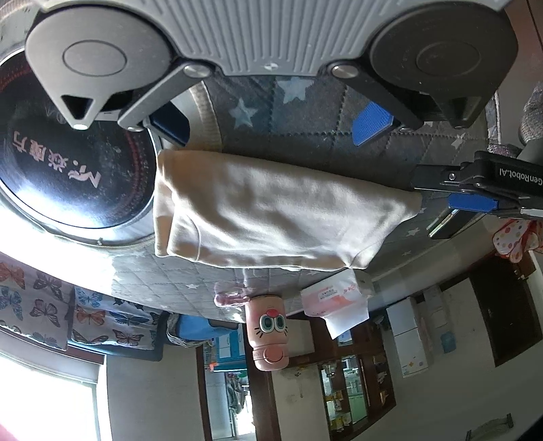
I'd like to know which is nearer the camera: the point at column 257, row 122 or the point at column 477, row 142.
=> the point at column 257, row 122
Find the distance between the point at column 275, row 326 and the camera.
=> 0.448 m
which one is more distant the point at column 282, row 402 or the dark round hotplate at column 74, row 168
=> the point at column 282, row 402
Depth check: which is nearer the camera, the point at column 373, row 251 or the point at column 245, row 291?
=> the point at column 373, row 251
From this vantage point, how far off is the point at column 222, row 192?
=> 0.213 m
